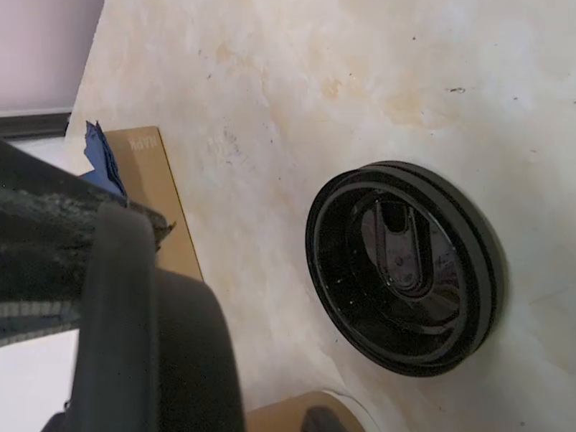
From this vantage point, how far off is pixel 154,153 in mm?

448 mm

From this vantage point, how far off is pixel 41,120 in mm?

760 mm

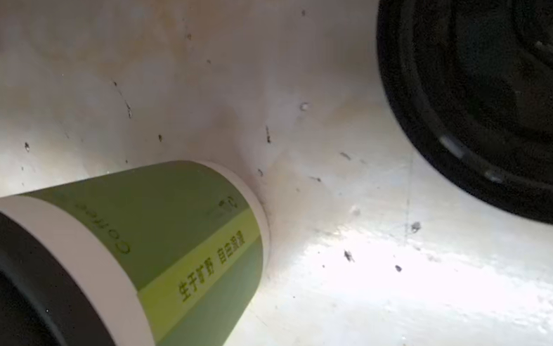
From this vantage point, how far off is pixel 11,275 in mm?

89 mm

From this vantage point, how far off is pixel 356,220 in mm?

185 mm

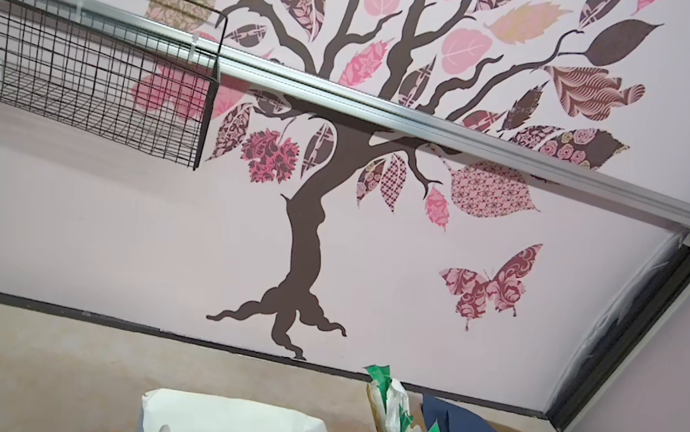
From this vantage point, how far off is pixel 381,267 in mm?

781 mm

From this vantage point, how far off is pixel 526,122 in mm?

727 mm

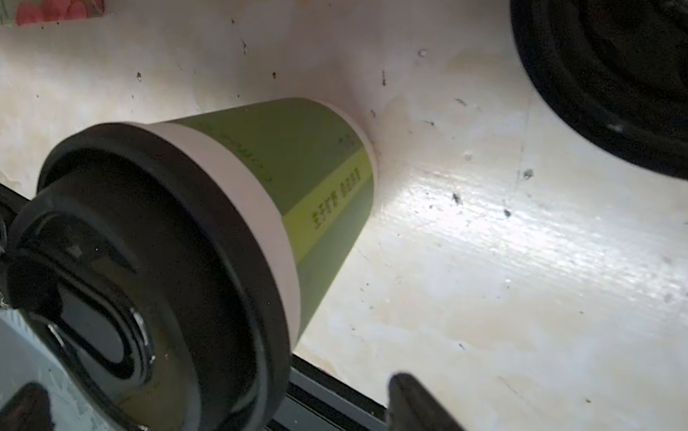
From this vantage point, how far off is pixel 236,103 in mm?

227 mm

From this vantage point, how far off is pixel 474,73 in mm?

185 mm

